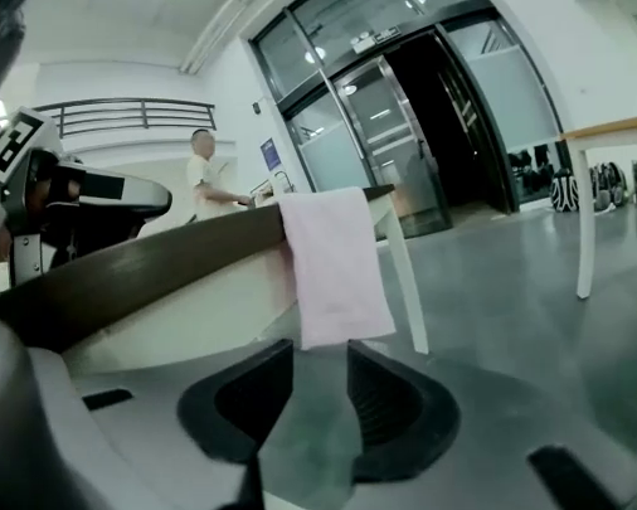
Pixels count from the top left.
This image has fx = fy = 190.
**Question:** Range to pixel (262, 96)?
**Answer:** I'd estimate 236.7 centimeters.

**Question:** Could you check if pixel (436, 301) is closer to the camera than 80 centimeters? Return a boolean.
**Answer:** false

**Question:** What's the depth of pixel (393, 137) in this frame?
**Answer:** The depth is 207.3 centimeters.

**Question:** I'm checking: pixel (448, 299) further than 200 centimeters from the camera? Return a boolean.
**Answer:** false

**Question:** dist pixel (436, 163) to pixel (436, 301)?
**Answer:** roughly 188.9 centimeters

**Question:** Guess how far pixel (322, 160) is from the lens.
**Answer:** Depth: 270.7 centimeters.

